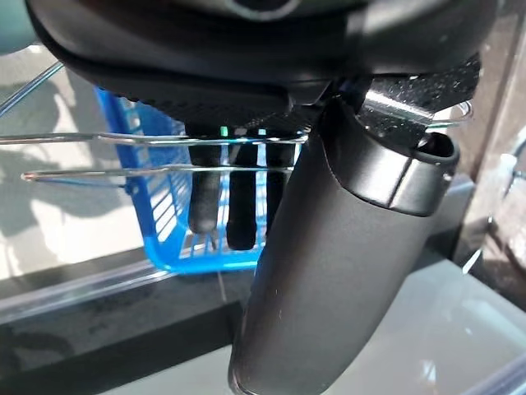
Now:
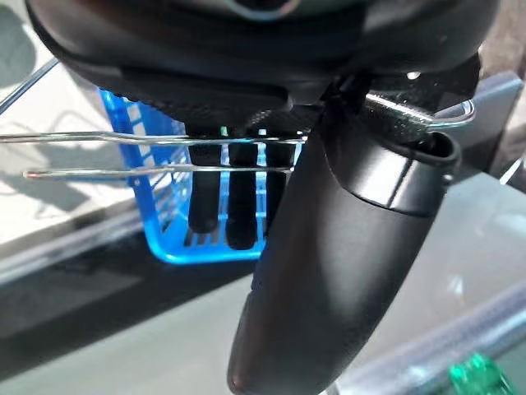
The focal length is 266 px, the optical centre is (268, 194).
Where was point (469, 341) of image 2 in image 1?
out of view
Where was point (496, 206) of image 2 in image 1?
[461, 293]
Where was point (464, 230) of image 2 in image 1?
[433, 316]
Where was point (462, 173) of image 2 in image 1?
[429, 258]
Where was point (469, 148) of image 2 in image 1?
[433, 236]
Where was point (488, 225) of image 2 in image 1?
[454, 311]
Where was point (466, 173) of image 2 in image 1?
[432, 258]
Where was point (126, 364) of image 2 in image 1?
out of view
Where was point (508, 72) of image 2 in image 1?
[461, 175]
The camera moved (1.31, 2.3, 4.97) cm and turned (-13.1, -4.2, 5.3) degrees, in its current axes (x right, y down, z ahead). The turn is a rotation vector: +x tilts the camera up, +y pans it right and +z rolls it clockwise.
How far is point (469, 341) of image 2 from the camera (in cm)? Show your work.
In image 1: out of view, so can't triangulate
Depth ≈ 33.3 cm
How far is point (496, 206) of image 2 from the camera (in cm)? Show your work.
In image 1: (461, 293)
Lens distortion: small
Corrected for the turn = (461, 293) rotated by (13.1, 4.2, -5.3) degrees = (487, 213)
Parallax in x = 487 - 496 = -9 px, too small to triangulate
Depth ≈ 74.4 cm
